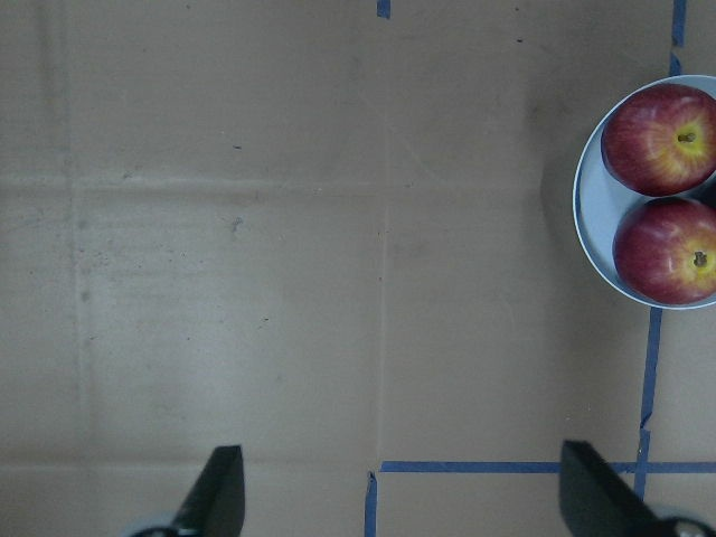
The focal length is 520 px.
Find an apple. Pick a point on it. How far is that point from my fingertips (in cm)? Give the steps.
Where the fingertips would meet: pixel (398, 457), depth ≈ 16.0 cm
Apple: pixel (660, 134), depth ≈ 35.1 cm
Forward = object depth − fingertip depth = 35.1 − 16.0 = 19.1 cm
Right of the fingertips ≈ 19.2 cm
Down from the fingertips ≈ -15.0 cm
Total distance = √(forward² + right² + down²) = √(19.1² + 19.2² + (-15.0)²) = 31.0 cm
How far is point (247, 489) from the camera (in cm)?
44.8
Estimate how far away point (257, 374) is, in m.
0.44
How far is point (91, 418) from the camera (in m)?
0.44
